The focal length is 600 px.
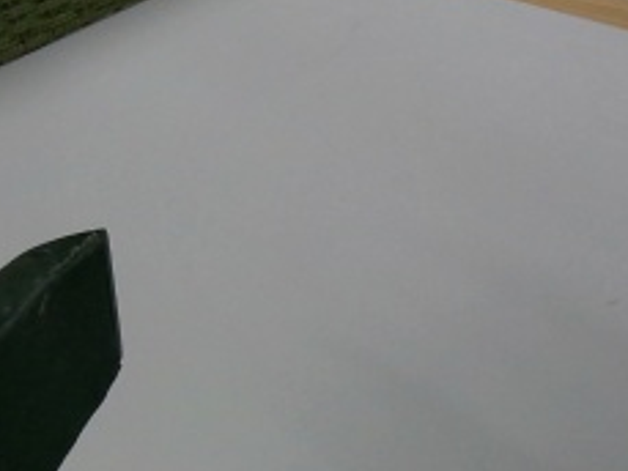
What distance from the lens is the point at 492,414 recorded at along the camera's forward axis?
0.210 m

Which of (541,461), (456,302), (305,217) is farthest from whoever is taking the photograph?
(305,217)

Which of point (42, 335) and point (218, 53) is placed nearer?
point (42, 335)

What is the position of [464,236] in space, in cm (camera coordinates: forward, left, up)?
(27.0, -6.9, 0.0)

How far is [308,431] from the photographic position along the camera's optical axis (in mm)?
213

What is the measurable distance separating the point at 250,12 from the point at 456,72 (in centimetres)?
17.3

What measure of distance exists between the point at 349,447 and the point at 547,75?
0.260 metres

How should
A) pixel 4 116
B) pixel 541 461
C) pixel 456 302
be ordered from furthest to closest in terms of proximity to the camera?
1. pixel 4 116
2. pixel 456 302
3. pixel 541 461

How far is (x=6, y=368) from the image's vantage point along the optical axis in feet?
0.222

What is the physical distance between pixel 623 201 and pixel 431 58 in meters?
0.158

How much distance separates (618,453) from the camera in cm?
19.6

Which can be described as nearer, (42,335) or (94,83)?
(42,335)

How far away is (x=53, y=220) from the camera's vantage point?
0.305 m

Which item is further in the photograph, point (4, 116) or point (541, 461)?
point (4, 116)

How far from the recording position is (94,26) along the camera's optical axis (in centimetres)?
45.5

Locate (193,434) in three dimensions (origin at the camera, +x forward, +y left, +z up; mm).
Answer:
(217, 43, -71)

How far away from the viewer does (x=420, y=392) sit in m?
0.219

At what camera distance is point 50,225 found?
11.87 inches

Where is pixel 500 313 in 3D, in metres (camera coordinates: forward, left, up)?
(0.239, -0.076, -0.031)

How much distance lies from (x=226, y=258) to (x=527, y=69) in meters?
0.222

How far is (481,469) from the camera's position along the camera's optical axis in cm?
19.8

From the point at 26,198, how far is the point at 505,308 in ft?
0.809

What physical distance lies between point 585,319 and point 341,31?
0.880ft
